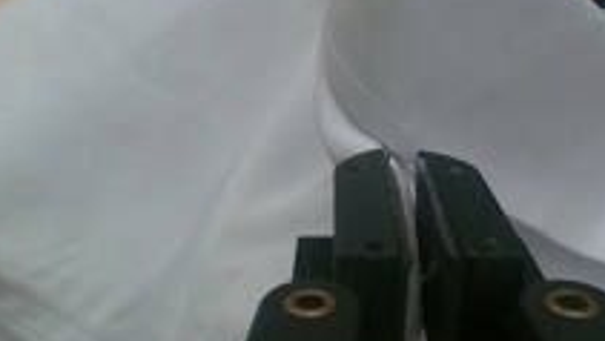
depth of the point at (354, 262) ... 0.077 meters.
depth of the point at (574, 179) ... 0.148 meters.
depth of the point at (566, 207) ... 0.145 meters.
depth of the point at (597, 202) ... 0.148 meters.
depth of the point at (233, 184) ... 0.150 meters.
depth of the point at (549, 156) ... 0.148 meters.
